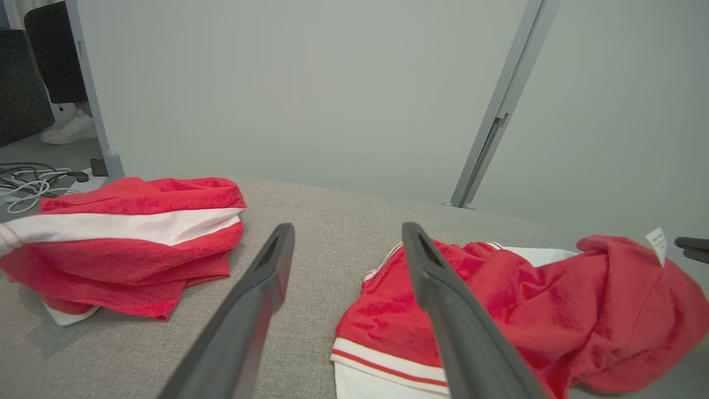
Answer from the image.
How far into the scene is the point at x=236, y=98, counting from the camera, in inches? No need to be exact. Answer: about 26 inches
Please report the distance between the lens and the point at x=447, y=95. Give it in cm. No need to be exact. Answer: about 65 centimeters
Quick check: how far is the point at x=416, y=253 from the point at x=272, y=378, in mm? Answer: about 165 millimeters
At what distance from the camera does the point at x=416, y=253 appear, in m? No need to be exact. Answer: about 0.09 meters
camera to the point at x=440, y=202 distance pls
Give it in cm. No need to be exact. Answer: about 79 centimeters
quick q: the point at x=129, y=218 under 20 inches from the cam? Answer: yes
